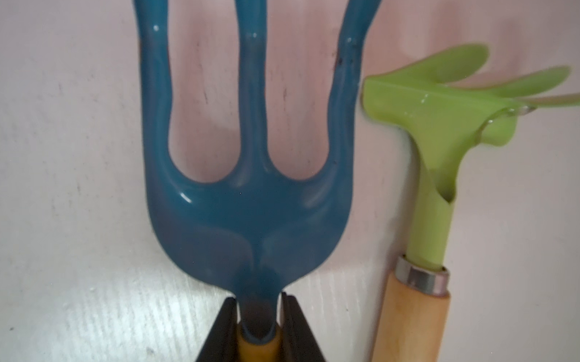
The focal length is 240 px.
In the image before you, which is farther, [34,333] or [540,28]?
[540,28]

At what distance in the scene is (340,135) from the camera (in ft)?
0.338

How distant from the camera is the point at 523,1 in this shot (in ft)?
0.373

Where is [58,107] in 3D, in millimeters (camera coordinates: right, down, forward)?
(-82, -24, 77)

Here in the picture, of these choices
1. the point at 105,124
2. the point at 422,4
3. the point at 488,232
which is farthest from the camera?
the point at 488,232

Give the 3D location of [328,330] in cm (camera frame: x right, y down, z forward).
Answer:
(1.7, 6.6, 12.1)

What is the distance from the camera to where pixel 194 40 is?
8.4cm

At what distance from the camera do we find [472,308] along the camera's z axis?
0.453 feet

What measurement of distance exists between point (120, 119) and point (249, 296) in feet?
0.259

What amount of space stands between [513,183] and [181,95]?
6.13 inches

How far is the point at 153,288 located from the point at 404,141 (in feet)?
0.398

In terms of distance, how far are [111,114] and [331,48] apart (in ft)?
0.283

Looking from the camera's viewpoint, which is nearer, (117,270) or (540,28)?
(117,270)

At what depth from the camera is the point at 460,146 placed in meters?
0.109

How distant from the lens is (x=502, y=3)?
11.1 cm

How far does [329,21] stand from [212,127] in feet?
0.195

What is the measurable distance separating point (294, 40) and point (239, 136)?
40mm

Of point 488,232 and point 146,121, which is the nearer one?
point 146,121

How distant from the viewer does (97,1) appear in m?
0.074

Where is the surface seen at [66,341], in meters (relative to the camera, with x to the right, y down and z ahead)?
(-0.092, 0.062, 0.092)

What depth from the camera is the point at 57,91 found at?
0.249ft

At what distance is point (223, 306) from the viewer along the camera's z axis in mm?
87

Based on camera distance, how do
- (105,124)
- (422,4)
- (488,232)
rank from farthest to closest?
(488,232) > (422,4) > (105,124)
